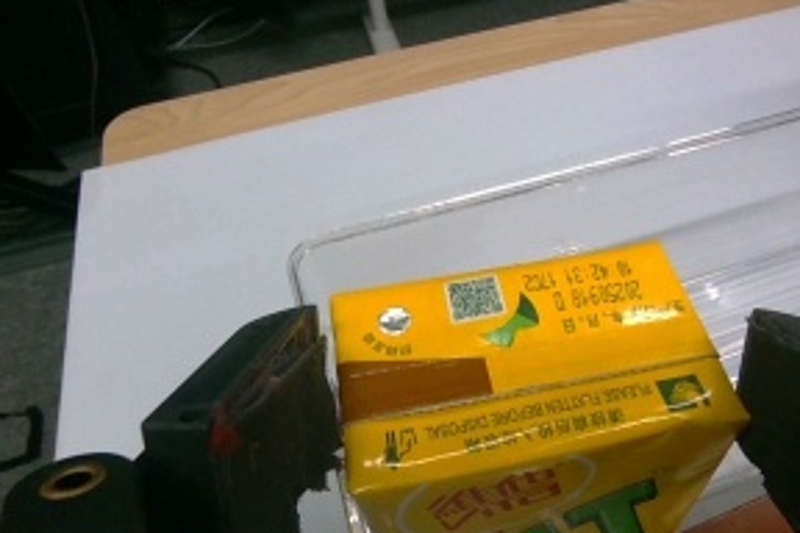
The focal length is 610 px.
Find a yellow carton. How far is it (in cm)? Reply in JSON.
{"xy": [543, 409], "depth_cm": 9.7}
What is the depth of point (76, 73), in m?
1.197
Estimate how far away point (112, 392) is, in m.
0.240
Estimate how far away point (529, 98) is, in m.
0.346
